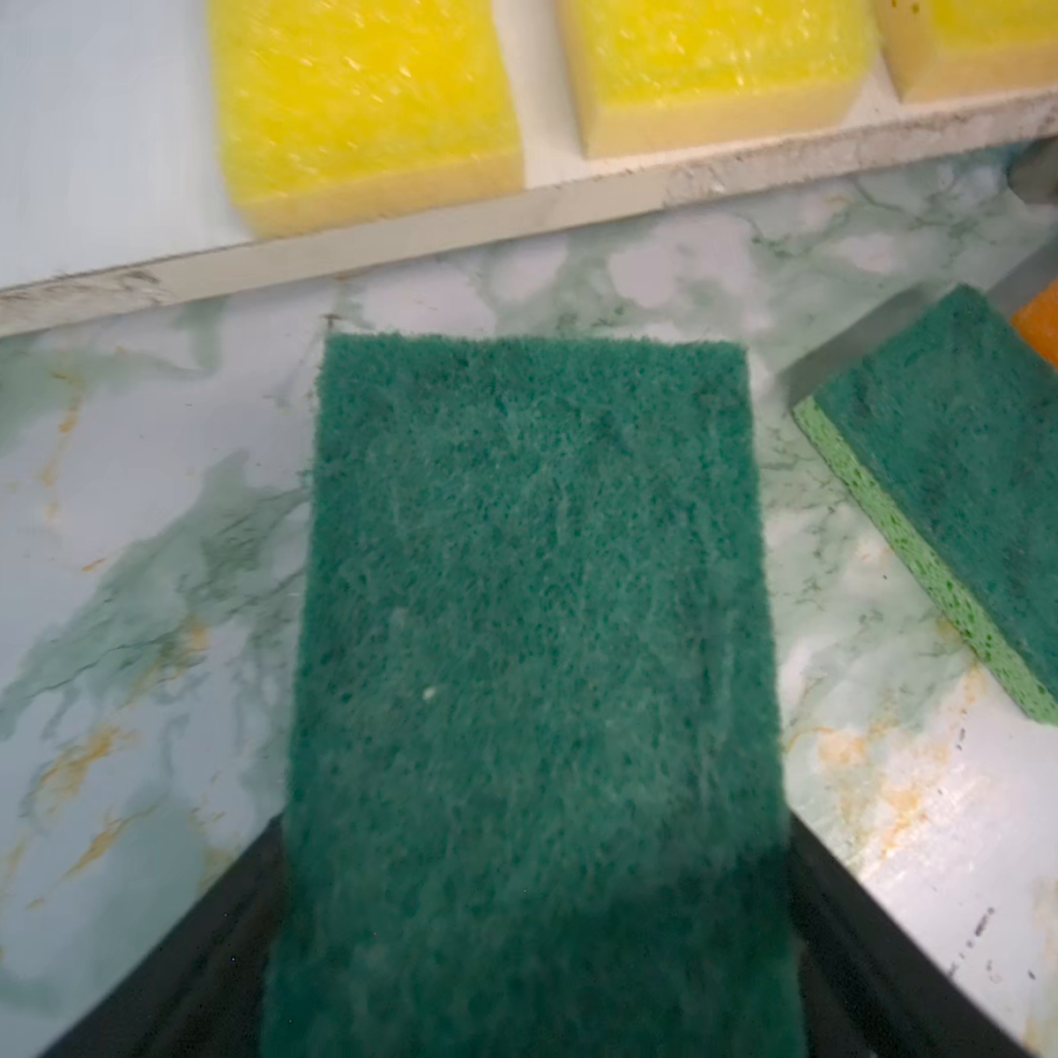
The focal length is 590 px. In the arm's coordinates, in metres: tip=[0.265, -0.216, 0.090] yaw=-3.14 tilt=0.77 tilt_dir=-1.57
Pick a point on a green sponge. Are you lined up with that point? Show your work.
Green sponge: at (539, 821)
Spot straight below the gripper: (526, 833)
Offset right in the image: about 0.001 m
Offset up in the image: about 0.004 m
Image right, in the arm's axes = (cos(yaw), sin(yaw)) = (cos(-3.14), sin(-3.14)) = (-1.000, -0.002)
Image up, in the arm's axes = (-sin(yaw), cos(yaw)) = (0.002, -1.000)
Move = offset right * image right + offset up * image up = 0.001 * (-1.000, -0.002) + 0.004 * (0.002, -1.000) = (-0.001, -0.004) m
Goal = tip + move = (0.265, -0.216) + (-0.001, -0.004) = (0.264, -0.220) m
Length of the move = sqrt((-0.001)^2 + (-0.004)^2) = 0.004 m
Lined up (within 0.02 m)? 0.004 < 0.02, so yes
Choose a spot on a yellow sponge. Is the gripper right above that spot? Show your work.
Yellow sponge: at (368, 122)
Spot straight below the gripper: (526, 833)
Offset right in the image: about -0.036 m
Offset up in the image: about 0.135 m
Image right, in the arm's axes = (cos(yaw), sin(yaw)) = (cos(-3.14), sin(-3.14)) = (-1.000, -0.002)
Image up, in the arm's axes = (-sin(yaw), cos(yaw)) = (0.002, -1.000)
Move = offset right * image right + offset up * image up = -0.036 * (-1.000, -0.002) + 0.135 * (0.002, -1.000) = (0.036, -0.135) m
Goal = tip + move = (0.265, -0.216) + (0.036, -0.135) = (0.301, -0.351) m
Length of the move = sqrt(0.036^2 + (-0.135)^2) = 0.140 m
Lined up (within 0.02 m)? 0.140 >= 0.02, so no
